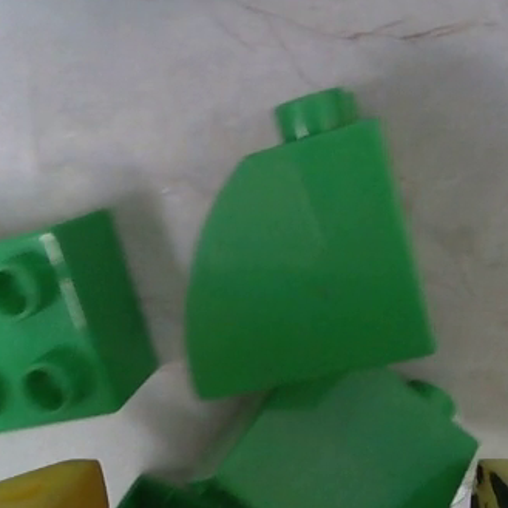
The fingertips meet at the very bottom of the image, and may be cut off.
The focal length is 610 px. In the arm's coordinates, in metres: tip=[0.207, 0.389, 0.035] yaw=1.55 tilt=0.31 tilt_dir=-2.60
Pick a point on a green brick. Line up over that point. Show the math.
Green brick: at (332, 470)
Going straight down, the gripper lands at: (288, 491)
Offset right in the picture ≈ 0.007 m
Offset up in the picture ≈ 0.006 m
Picture right, in the arm's axes = (cos(yaw), sin(yaw)) = (cos(1.55), sin(1.55)) = (0.021, 1.000)
Picture up, in the arm's axes = (-sin(yaw), cos(yaw)) = (-1.000, 0.021)
Move = offset right * picture right + offset up * picture up = 0.007 * (0.021, 1.000) + 0.006 * (-1.000, 0.021) = (-0.006, 0.007) m
Goal = tip + move = (0.207, 0.389) + (-0.006, 0.007) = (0.201, 0.396) m
Distance to move = sqrt((-0.006)^2 + 0.007^2) = 0.009 m
Lined up to begin with (within 0.02 m)? 0.009 < 0.02, so yes
